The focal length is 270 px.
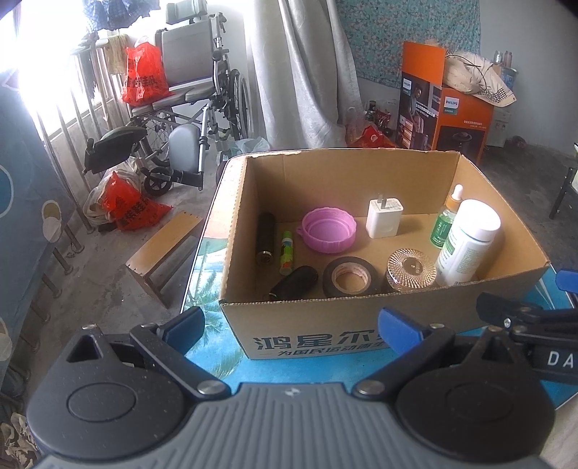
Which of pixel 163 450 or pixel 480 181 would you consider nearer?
pixel 163 450

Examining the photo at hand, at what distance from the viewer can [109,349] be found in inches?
2.74

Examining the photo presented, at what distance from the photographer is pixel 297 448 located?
0.04 meters

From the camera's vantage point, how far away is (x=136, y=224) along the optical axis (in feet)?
3.84

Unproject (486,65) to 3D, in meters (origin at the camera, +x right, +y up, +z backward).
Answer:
(1.153, 1.067, -0.992)

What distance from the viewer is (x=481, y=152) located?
1334mm

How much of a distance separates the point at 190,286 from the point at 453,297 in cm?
30.5

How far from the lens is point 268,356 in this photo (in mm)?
255

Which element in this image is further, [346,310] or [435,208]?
[435,208]

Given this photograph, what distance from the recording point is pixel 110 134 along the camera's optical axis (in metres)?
0.77

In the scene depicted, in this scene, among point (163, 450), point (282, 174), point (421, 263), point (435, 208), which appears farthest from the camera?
point (435, 208)

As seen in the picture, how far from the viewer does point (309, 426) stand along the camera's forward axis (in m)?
0.05

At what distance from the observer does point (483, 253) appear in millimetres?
248

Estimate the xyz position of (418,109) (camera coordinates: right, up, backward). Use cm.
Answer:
(75.6, 81.1, -132.1)

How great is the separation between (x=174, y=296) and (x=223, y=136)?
952 mm

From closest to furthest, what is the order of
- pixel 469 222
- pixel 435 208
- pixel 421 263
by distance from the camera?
pixel 469 222, pixel 421 263, pixel 435 208

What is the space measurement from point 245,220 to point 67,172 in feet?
4.71

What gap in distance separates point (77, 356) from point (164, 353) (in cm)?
3.6

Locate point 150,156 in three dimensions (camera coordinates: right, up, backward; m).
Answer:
(-0.799, 0.511, -1.322)

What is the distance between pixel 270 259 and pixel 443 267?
8.62 inches

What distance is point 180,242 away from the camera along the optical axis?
0.85 m

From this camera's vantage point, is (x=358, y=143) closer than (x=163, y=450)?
No

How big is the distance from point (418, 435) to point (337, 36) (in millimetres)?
1423
